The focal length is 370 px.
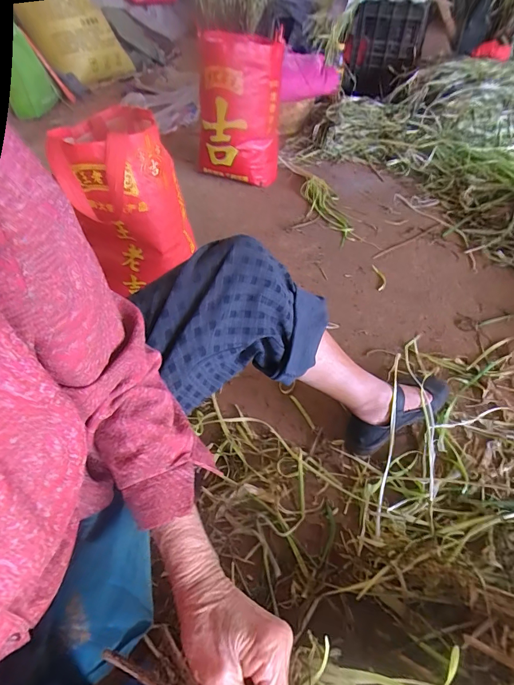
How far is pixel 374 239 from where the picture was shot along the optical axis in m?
1.080

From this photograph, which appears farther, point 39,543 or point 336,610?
point 336,610

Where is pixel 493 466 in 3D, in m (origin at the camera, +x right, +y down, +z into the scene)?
(0.403, 0.212, 0.632)

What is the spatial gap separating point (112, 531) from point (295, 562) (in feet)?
0.967

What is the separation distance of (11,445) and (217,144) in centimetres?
120.3

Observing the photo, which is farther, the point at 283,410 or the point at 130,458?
the point at 283,410

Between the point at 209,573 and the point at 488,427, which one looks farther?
the point at 488,427

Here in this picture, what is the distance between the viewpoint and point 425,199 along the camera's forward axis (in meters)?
1.219

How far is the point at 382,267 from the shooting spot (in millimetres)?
991

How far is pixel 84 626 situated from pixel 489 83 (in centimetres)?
190.2

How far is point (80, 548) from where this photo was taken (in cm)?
35.7

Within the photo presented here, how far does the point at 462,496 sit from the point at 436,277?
58.0cm

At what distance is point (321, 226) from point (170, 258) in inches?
21.76

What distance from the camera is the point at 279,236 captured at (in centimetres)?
112.7

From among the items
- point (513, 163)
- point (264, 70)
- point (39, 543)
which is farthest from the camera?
point (513, 163)

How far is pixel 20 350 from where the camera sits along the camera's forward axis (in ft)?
0.640

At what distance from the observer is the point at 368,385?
60.5cm

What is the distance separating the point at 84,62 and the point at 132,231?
191.6cm

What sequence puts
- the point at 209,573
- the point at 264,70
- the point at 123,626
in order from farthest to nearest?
the point at 264,70
the point at 123,626
the point at 209,573

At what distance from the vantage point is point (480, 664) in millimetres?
427

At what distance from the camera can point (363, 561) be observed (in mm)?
539

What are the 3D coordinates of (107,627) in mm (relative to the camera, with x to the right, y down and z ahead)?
(-140, 268, 348)

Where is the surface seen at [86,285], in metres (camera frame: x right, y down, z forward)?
(-0.107, -0.036, 0.232)
